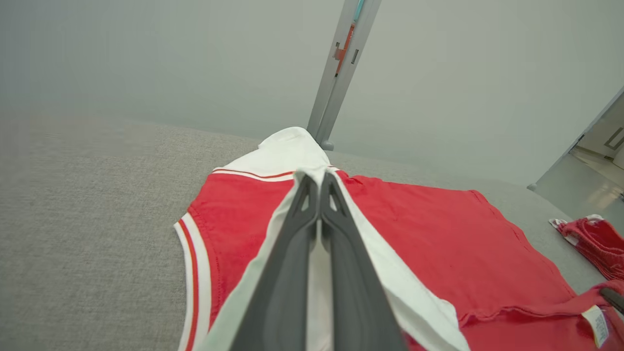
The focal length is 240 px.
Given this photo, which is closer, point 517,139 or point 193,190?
point 193,190

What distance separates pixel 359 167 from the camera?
37.7 cm

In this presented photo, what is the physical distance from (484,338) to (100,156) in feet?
1.278

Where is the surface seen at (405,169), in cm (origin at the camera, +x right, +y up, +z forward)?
(16.8, 1.2, 42.5)

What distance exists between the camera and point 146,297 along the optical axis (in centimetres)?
15.1

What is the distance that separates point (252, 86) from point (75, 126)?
37.9cm

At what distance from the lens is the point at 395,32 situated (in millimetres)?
555

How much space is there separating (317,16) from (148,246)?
0.544 metres

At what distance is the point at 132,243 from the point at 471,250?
1.104 ft

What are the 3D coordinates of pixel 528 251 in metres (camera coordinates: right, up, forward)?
(0.291, -0.102, 0.311)

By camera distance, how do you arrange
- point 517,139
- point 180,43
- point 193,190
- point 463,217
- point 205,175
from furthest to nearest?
point 517,139, point 180,43, point 463,217, point 205,175, point 193,190

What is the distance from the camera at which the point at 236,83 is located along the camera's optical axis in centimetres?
57.1

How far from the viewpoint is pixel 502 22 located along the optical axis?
22.64 inches

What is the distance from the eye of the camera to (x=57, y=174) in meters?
0.204

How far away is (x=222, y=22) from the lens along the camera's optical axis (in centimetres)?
48.9

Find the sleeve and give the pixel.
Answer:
(390,288)

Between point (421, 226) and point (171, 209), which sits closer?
point (171, 209)

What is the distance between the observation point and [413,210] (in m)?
0.307
